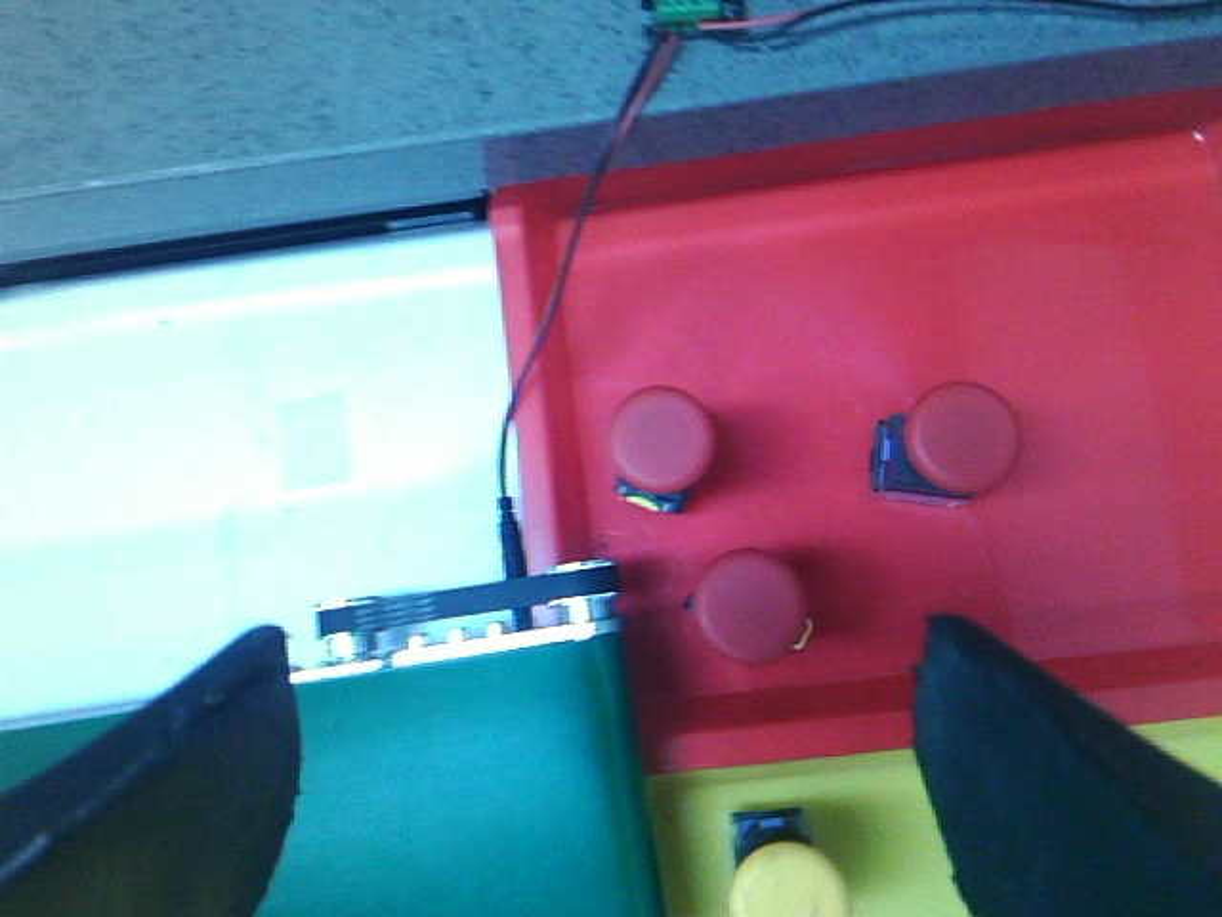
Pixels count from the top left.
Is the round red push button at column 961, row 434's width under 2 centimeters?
no

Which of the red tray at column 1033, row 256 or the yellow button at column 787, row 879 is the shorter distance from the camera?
the yellow button

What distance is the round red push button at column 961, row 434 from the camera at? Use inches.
approx. 12.5 inches

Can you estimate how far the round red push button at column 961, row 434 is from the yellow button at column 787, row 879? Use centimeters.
approx. 15.4 centimeters

